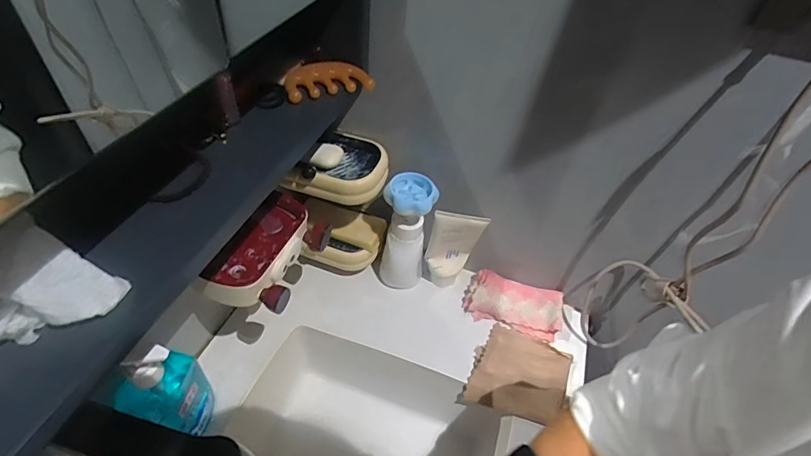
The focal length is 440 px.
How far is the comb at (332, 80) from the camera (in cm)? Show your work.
Edge pixels: (285, 90), (369, 74)
Real size: about 9.6 cm
Apparent size = sqrt((369 - 285)^2 + (90 - 74)^2) = 86 px
Depth = focal length * real size / apparent size = 440 * 9.6 / 86 = 49.1 cm
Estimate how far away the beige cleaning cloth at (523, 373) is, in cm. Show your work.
Edge pixels: (474, 359), (567, 389)
Real size: about 13.6 cm
Apparent size = sqrt((567 - 474)^2 + (389 - 359)^2) = 98 px
Depth = focal length * real size / apparent size = 440 * 13.6 / 98 = 61.1 cm
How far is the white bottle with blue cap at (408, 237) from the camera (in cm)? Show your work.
Edge pixels: (416, 171), (390, 287)
Real size: about 17.6 cm
Apparent size = sqrt((416 - 390)^2 + (287 - 171)^2) = 119 px
Depth = focal length * real size / apparent size = 440 * 17.6 / 119 = 65.1 cm
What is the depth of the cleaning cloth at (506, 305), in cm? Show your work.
Edge pixels: (465, 290), (562, 320)
Real size: about 15.7 cm
Apparent size = sqrt((562 - 465)^2 + (320 - 290)^2) = 102 px
Depth = focal length * real size / apparent size = 440 * 15.7 / 102 = 67.7 cm
